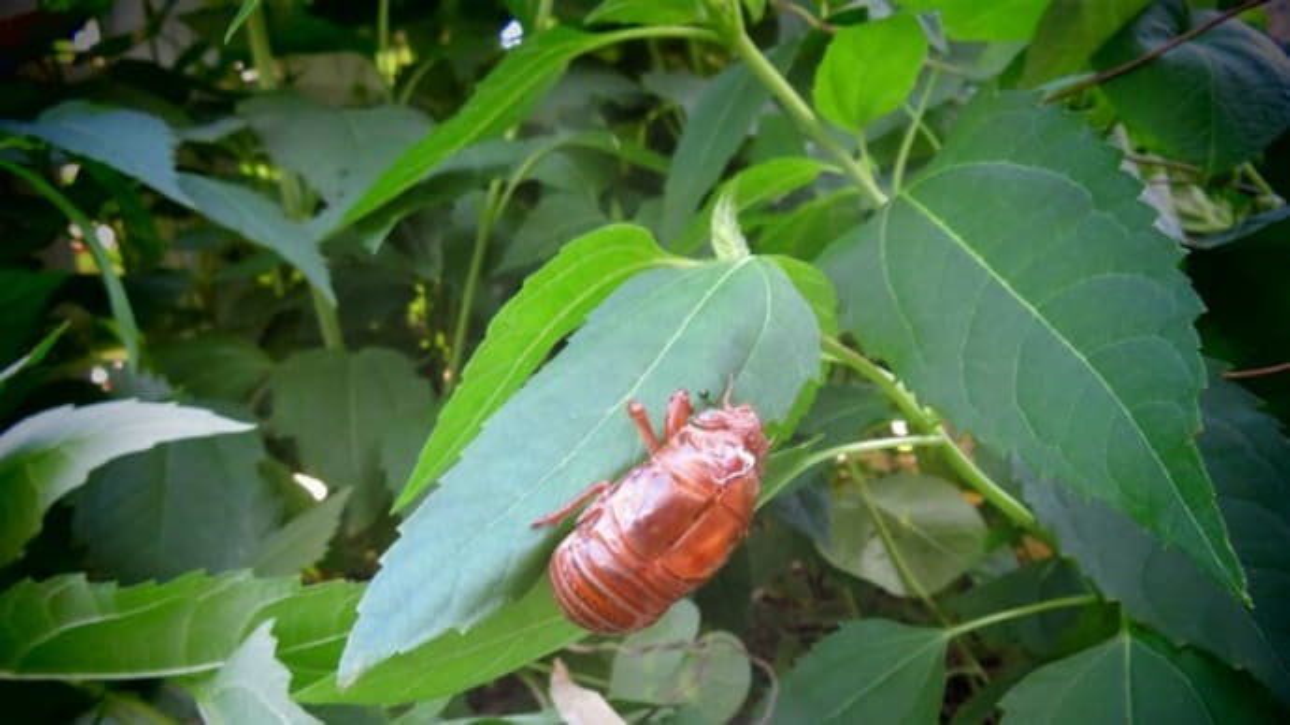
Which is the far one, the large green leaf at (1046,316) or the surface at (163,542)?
The surface at (163,542), it's more distant.
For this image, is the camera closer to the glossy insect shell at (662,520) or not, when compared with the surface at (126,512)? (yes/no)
Yes
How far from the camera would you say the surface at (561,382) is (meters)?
I'd say 0.150 meters.
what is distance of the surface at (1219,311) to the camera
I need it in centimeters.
It's 19.4 centimeters away.
